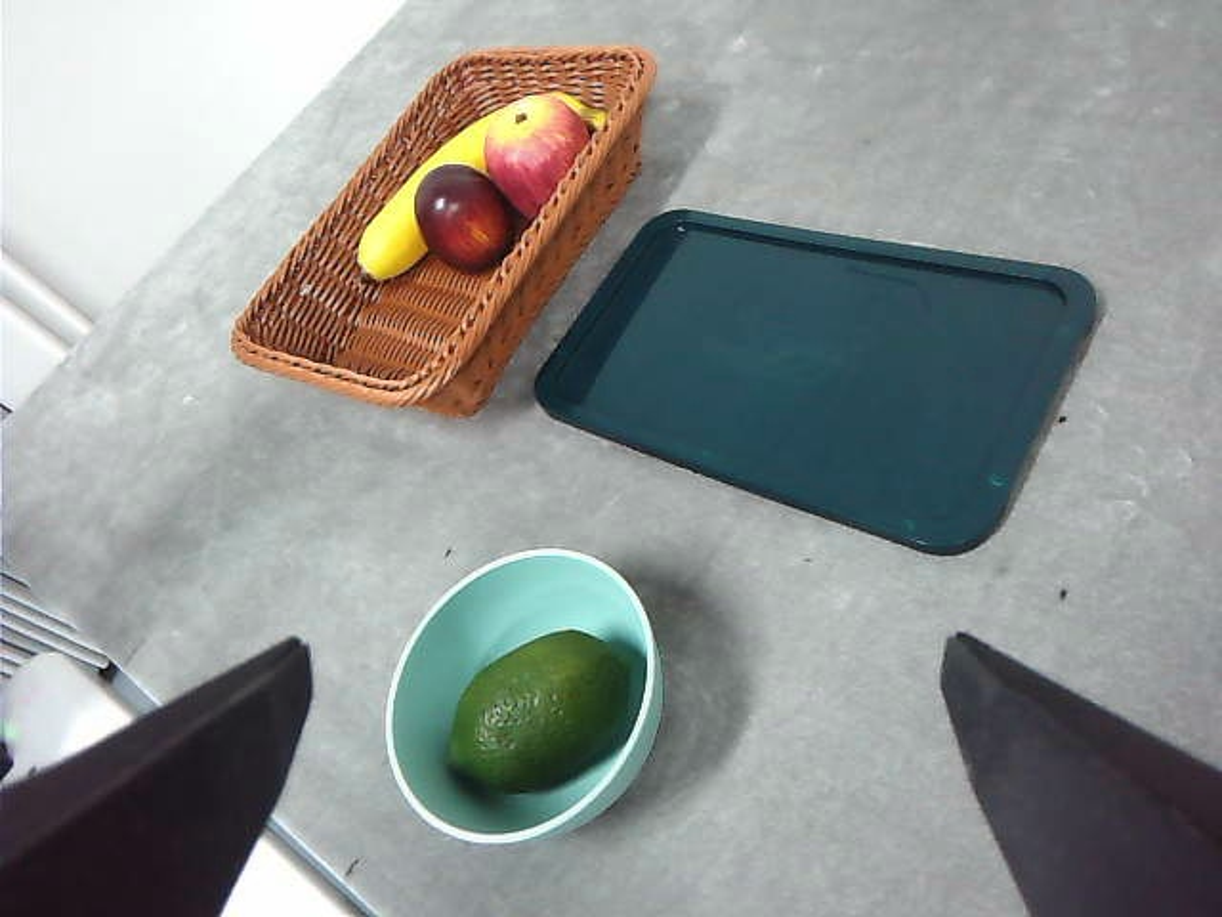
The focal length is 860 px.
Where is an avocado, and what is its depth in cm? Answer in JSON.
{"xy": [539, 713], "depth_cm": 34.2}
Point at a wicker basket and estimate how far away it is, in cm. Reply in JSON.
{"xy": [430, 325], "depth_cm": 57.2}
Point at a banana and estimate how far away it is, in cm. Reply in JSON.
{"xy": [394, 237], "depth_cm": 57.9}
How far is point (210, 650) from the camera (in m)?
0.50
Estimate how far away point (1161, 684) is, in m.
0.32
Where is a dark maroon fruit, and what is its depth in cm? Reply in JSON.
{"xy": [463, 214], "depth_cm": 54.1}
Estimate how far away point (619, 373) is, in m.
0.49
